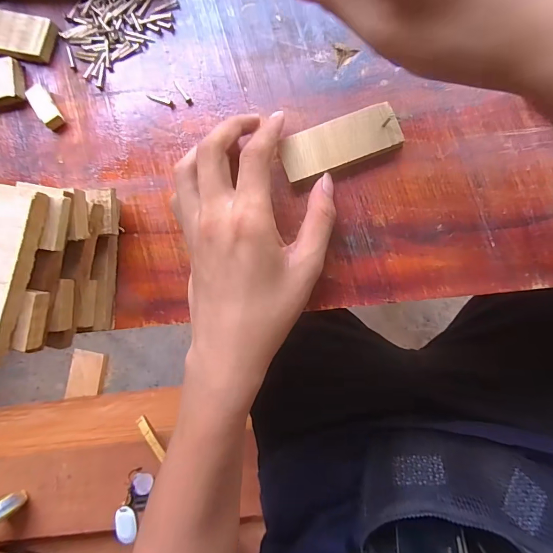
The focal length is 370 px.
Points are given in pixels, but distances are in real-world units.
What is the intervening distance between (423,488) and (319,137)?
0.32m

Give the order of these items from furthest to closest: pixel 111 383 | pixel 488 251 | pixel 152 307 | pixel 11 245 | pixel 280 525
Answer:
pixel 111 383, pixel 280 525, pixel 152 307, pixel 488 251, pixel 11 245

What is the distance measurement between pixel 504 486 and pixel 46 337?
1.306ft

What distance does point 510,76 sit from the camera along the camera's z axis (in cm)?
14.4

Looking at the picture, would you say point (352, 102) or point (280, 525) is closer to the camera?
point (352, 102)

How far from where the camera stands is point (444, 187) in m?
0.25

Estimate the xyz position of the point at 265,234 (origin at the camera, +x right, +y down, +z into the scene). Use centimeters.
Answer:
(-0.6, -2.6, 21.4)

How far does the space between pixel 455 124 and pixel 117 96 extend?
0.26 metres

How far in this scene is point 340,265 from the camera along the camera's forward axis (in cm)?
26.2

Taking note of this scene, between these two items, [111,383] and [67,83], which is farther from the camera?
[111,383]

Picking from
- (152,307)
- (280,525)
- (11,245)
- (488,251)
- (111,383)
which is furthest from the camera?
(111,383)

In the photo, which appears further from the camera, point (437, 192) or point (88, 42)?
point (88, 42)

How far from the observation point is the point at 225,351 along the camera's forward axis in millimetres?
227

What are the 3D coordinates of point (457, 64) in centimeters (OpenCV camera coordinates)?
(7.9, -9.2, 15.1)

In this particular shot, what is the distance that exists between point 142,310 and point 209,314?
77 mm

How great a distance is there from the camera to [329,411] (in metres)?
0.46

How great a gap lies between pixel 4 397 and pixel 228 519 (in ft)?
4.53

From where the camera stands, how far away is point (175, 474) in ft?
0.85

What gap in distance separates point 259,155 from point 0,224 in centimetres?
14.9

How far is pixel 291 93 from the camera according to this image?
0.887 ft

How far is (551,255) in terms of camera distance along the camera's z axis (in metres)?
0.25

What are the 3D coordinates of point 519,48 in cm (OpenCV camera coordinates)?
(9.6, -9.0, 13.7)

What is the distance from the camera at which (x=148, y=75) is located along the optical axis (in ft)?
0.93
